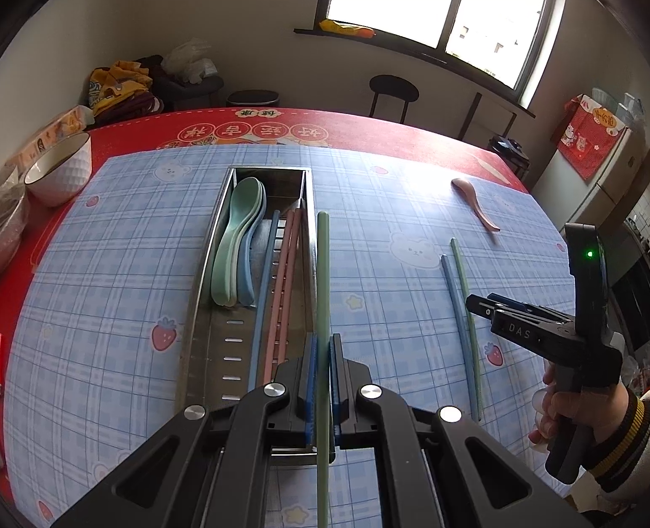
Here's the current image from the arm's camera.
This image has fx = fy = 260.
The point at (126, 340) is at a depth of 7 inches.
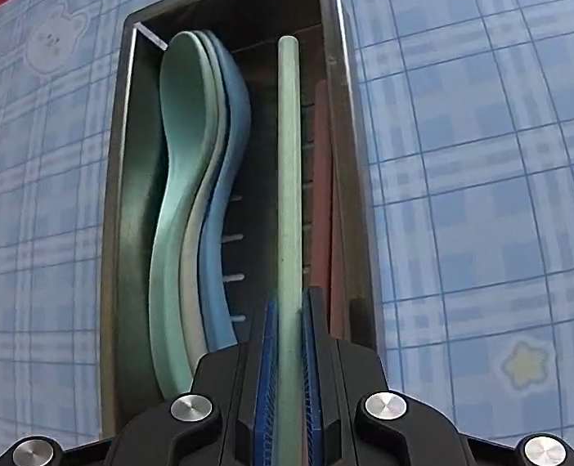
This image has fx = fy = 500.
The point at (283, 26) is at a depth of 8 inches.
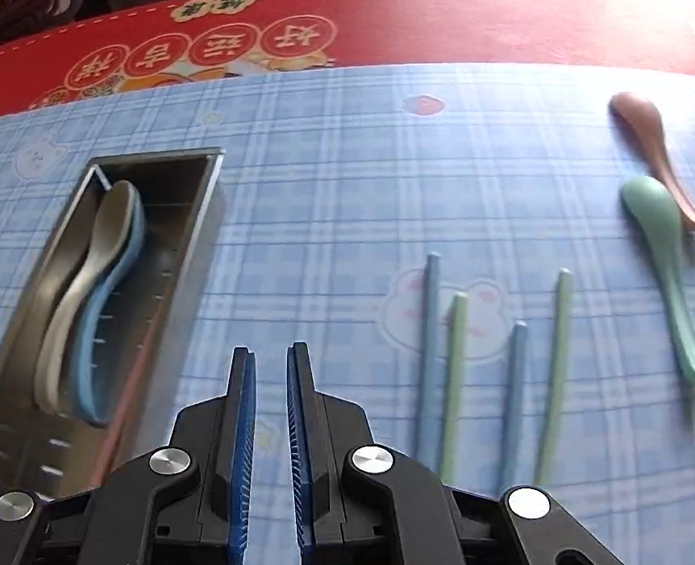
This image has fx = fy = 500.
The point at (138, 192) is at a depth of 11 inches.
